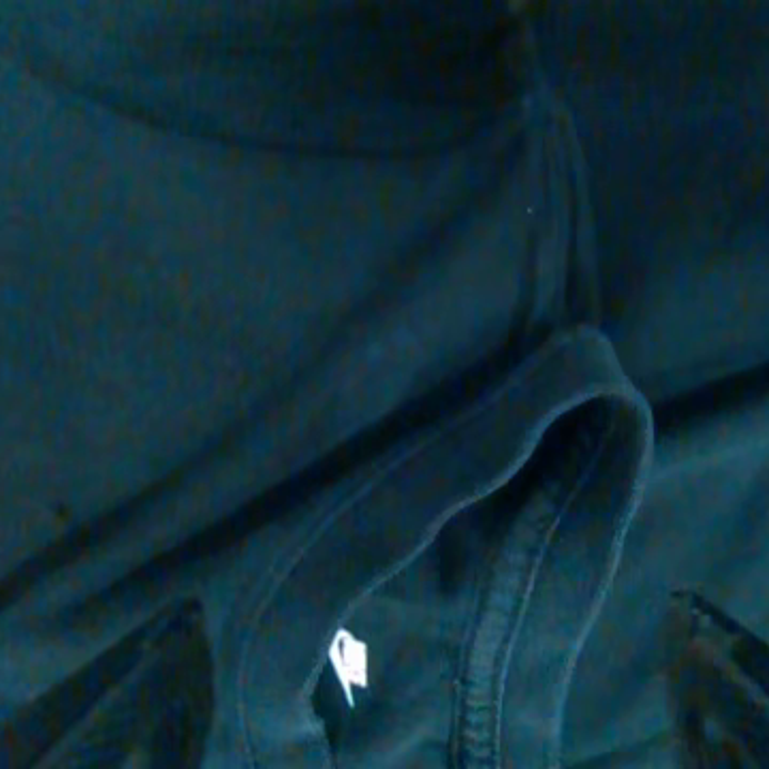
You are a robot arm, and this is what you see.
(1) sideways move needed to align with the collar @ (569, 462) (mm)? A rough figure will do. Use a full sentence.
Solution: With respect to the gripper tips, the lateral displacement of the collar @ (569, 462) is 27 mm right.
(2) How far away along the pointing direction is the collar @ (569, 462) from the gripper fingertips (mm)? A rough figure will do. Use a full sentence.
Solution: The axial distance from the jaws to the collar @ (569, 462) is 49 mm.
